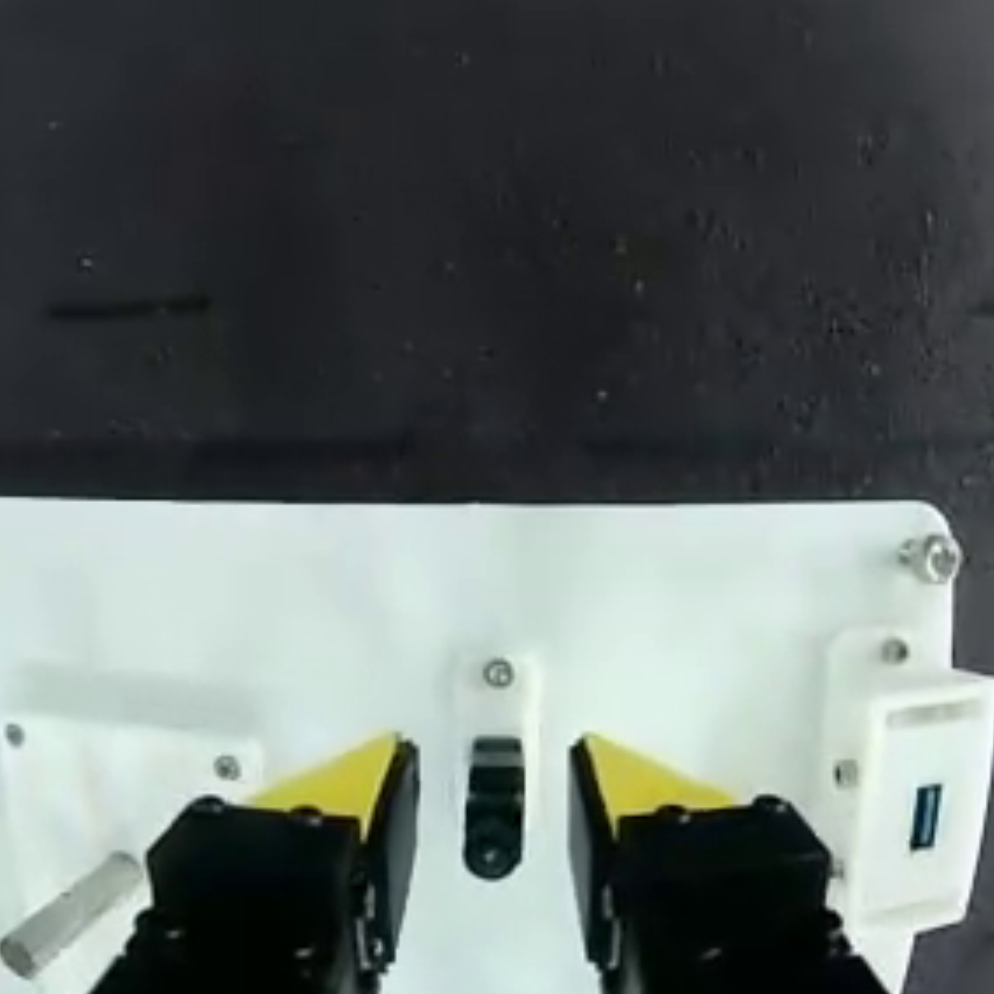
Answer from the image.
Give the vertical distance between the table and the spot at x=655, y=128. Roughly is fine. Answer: Its height is 0 in.
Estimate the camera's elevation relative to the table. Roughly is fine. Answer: The camera is at 5 in.
